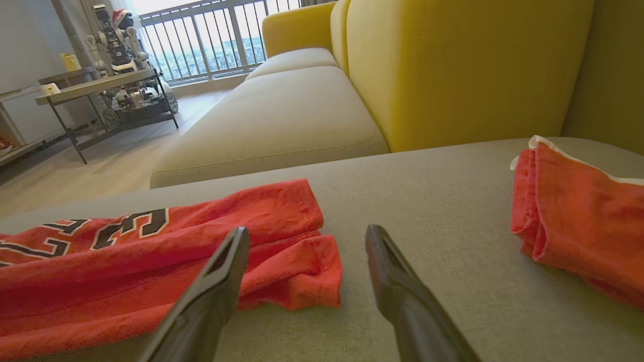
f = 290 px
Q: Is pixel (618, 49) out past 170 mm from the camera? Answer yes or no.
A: yes
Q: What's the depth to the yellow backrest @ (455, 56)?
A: 449 mm or so.
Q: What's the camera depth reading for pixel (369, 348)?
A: Pixel (369, 348) sits about 182 mm away.
